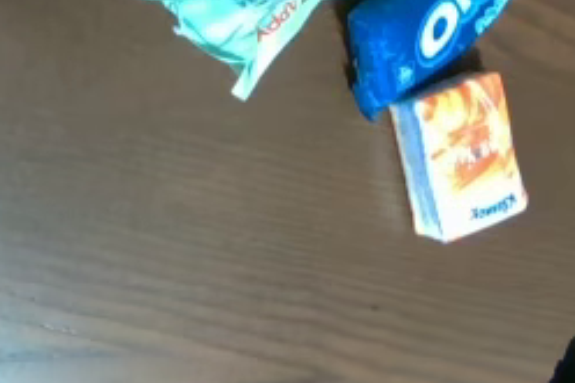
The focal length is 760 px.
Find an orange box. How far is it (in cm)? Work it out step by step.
Position in the image: (453, 131)
Endpoints: (444, 87), (475, 230)
Span in the image = sqrt((475 - 444)^2 + (230 - 87)^2) = 146 px
True span ≈ 7.2 cm
Distance from the camera = focal length * true span / span in the image = 760 * 7.2 / 146 = 37.5 cm
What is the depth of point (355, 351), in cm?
38.4
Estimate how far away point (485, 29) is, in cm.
39.9
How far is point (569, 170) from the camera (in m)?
0.420
